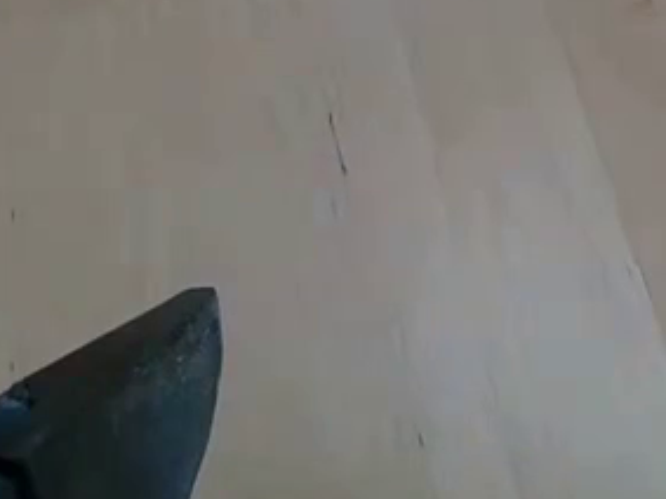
For this image, is pixel (358,328) less than 10 in away from the camera?
=> yep
what depth is pixel (109,394) at
Measure in inches.
=> 3.0 in
Estimate the camera's range to pixel (415,180). Measure in inches.
=> 8.8 in
Less than 4.5 in between the lens and pixel (643,12)?
=> nope
